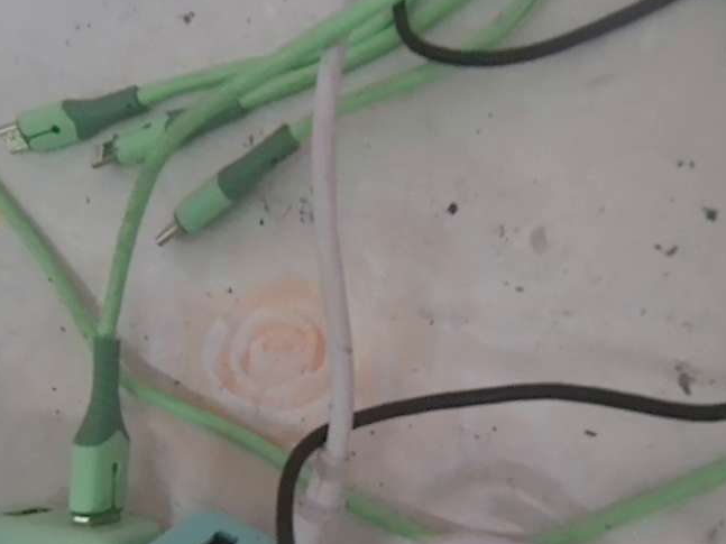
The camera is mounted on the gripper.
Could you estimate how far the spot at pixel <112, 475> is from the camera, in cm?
16.3 centimeters

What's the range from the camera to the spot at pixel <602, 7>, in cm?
16.7 centimeters

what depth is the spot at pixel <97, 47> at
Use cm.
20.0 centimeters

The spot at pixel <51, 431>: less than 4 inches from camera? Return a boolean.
false

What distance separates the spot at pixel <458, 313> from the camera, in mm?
163 millimeters

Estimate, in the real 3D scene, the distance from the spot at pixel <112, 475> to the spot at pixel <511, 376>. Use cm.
9.0 centimeters

